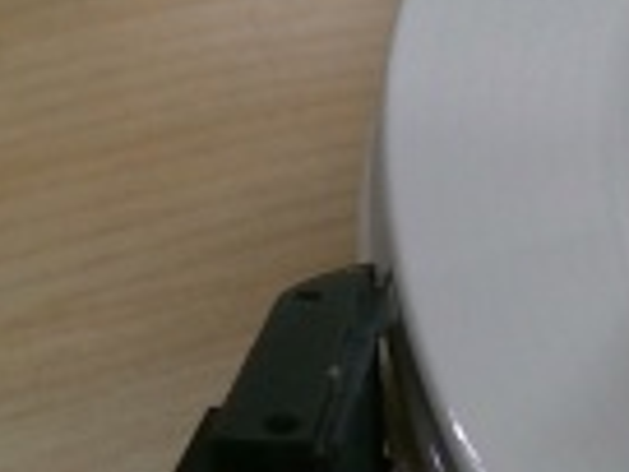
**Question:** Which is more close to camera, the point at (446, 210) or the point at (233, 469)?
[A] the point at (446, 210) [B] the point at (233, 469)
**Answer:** [B]

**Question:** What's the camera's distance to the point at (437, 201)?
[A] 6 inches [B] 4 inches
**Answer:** [B]

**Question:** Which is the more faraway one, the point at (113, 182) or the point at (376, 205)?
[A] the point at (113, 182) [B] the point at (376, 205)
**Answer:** [A]

